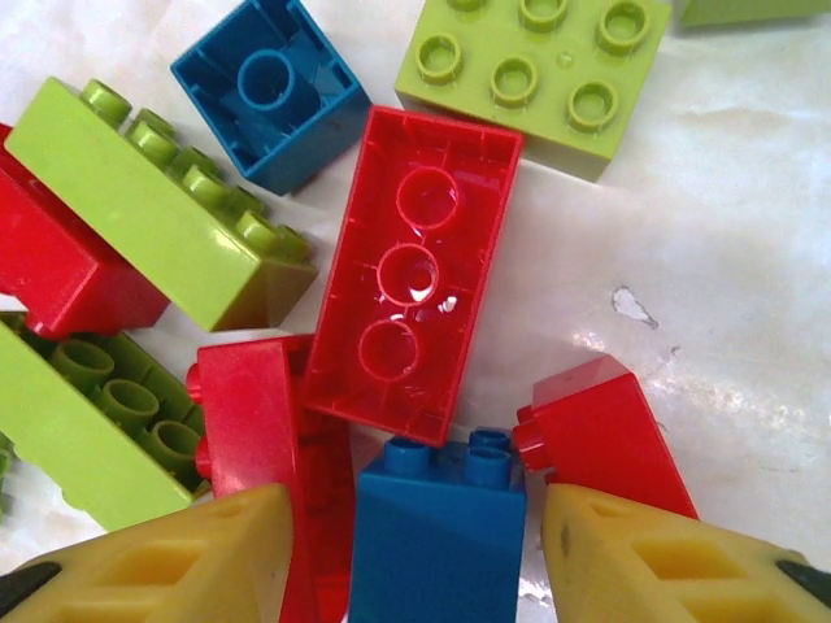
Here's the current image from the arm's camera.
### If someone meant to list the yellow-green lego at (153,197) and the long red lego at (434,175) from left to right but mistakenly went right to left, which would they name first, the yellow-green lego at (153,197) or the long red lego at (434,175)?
the long red lego

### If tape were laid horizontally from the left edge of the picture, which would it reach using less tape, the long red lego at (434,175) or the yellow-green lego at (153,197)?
the yellow-green lego

